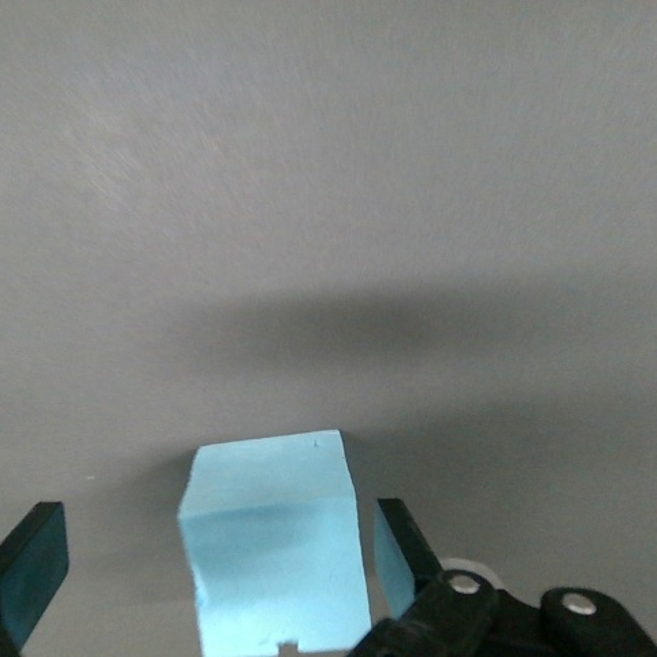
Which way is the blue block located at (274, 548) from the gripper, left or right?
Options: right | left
right
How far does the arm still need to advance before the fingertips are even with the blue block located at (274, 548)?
7 millimeters
